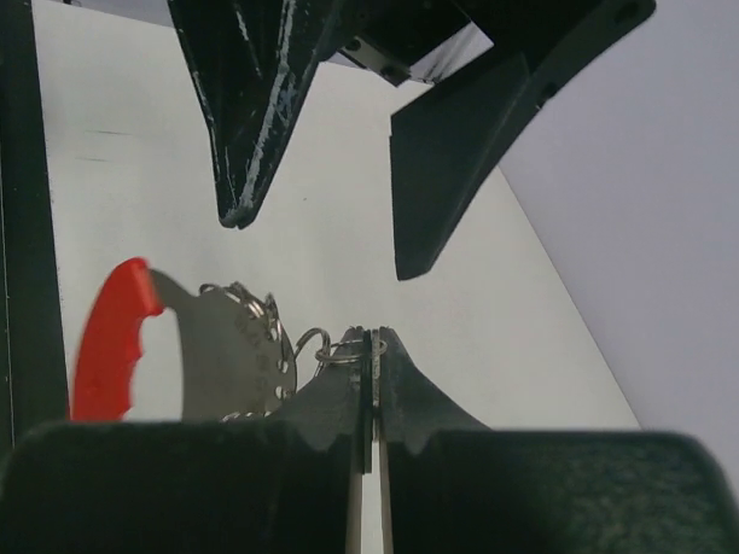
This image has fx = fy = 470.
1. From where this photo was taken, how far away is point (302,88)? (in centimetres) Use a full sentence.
Seen from the camera, point (302,88) lies at a depth of 12.0 centimetres.
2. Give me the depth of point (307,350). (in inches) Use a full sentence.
Point (307,350) is at a depth of 19.4 inches.
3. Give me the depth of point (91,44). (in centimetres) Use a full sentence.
The range from the camera to point (91,44) is 57.9 centimetres.
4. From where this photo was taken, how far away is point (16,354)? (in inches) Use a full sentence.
The camera sees point (16,354) at a depth of 14.6 inches.
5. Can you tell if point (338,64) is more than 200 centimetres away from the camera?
No.
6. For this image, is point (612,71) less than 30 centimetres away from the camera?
No.
